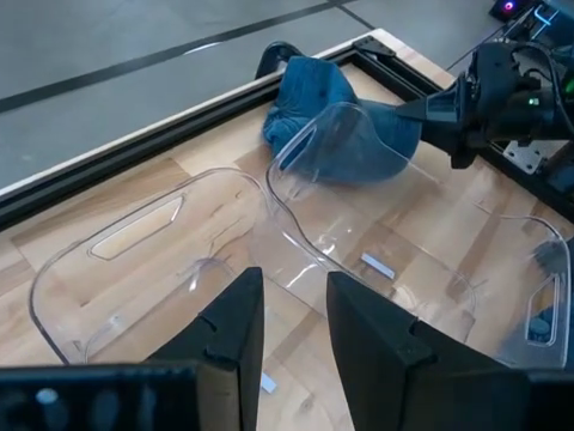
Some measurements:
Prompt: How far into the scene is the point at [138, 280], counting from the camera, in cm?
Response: approximately 32.8cm

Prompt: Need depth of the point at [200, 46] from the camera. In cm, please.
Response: approximately 226.9cm

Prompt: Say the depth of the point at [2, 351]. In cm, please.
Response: approximately 26.3cm

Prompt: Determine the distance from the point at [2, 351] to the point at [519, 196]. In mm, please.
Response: approximately 638mm

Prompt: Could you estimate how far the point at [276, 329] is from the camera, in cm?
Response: approximately 34.0cm

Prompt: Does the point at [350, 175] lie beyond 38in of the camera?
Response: no

